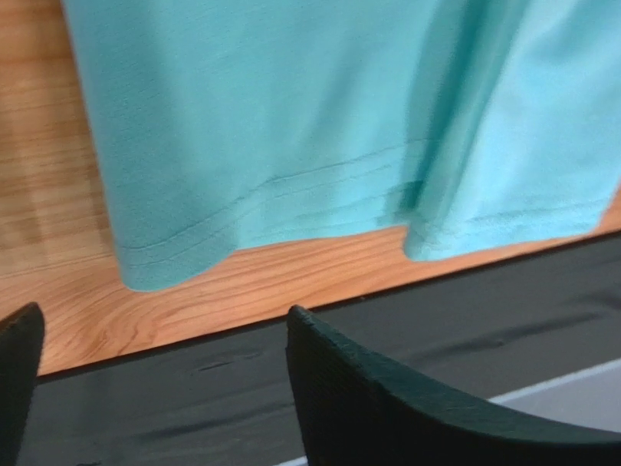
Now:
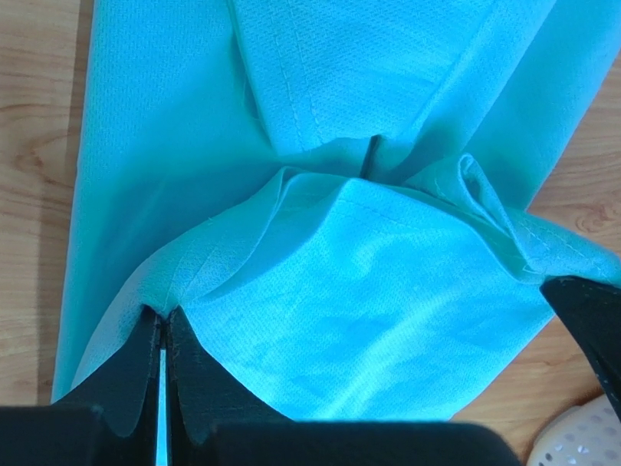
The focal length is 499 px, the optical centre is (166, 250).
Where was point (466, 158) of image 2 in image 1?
out of view
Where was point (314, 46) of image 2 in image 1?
out of view
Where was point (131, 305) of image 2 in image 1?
moved
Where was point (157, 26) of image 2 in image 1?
out of view
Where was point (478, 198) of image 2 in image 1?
out of view
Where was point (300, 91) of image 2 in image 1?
out of view
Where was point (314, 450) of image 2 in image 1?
on the gripper
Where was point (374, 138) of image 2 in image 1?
out of view
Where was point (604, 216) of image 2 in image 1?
out of view
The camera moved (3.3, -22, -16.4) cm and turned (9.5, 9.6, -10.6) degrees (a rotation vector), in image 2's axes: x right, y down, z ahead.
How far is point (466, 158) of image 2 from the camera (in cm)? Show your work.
Match in image 1: out of view, so can't triangulate
Depth by eye ≈ 18.2 cm
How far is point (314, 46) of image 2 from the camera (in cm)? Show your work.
Match in image 1: out of view, so can't triangulate
Depth by eye ≈ 15.6 cm
